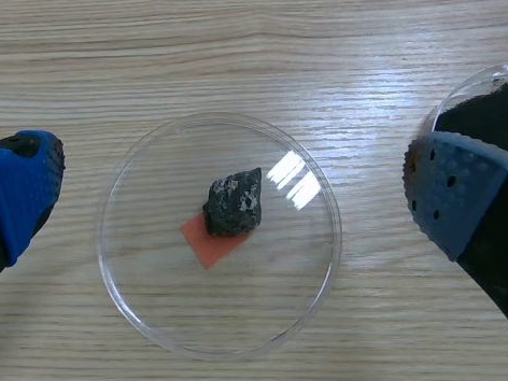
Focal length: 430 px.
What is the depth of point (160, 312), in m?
0.160
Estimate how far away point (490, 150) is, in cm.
8.3
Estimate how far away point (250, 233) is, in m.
0.168
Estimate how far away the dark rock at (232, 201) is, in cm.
15.8
